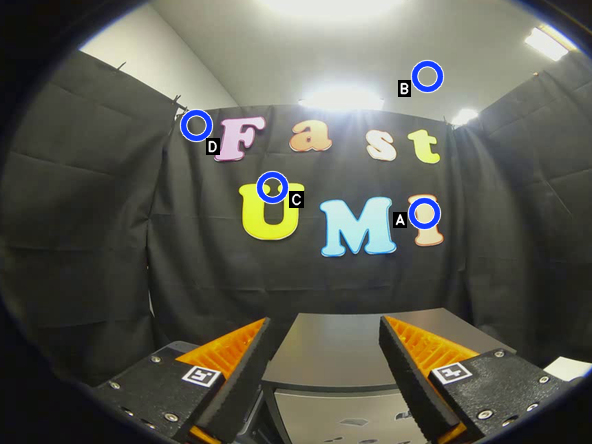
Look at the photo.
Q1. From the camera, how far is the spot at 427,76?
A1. 1655 millimeters.

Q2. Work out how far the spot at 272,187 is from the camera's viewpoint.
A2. 1114 millimeters.

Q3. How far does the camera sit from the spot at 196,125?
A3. 1157 millimeters.

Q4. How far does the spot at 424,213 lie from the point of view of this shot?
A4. 995 millimeters.

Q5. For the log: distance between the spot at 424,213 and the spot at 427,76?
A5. 2091 millimeters.

